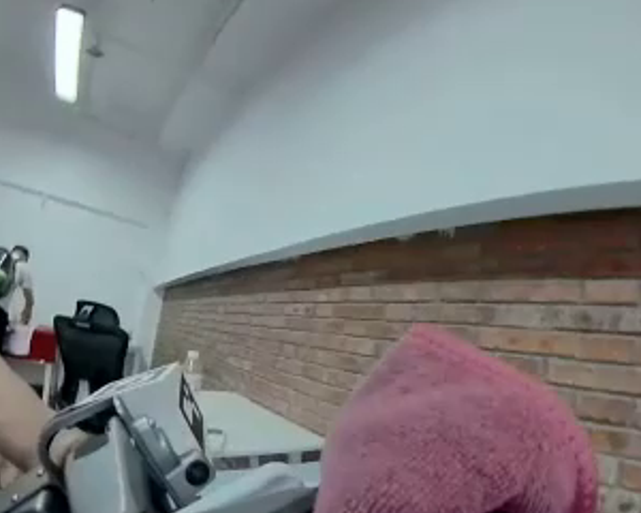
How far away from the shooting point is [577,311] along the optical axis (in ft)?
1.75

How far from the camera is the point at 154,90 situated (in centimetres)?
313.7

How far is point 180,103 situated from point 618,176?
375.0 cm

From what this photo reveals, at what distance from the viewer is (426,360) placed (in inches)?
3.72

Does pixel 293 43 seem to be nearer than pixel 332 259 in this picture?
No

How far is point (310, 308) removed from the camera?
4.168 ft

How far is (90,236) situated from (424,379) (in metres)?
4.40

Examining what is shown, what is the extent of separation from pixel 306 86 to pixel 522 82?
1.29 meters

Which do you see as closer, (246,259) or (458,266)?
(458,266)

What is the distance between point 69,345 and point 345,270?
68.17 inches

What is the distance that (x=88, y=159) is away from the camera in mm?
3630

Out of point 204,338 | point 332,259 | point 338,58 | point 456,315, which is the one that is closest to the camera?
point 456,315

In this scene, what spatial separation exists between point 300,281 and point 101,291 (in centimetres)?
321.1

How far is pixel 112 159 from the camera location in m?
3.78

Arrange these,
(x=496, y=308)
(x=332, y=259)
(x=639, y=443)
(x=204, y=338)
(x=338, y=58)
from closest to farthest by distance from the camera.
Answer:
(x=639, y=443), (x=496, y=308), (x=332, y=259), (x=338, y=58), (x=204, y=338)

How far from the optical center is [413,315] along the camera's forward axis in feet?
2.85

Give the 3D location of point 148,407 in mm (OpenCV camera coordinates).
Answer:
(-106, 85, 168)

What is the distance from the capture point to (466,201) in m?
0.70

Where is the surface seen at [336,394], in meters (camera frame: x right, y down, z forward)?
(0.047, 0.453, 0.991)

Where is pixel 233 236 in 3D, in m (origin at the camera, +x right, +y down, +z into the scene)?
(-0.484, -0.121, 1.820)

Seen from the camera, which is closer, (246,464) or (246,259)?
(246,464)

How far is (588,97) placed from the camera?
1.766 ft

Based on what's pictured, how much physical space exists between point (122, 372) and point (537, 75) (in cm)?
230.2
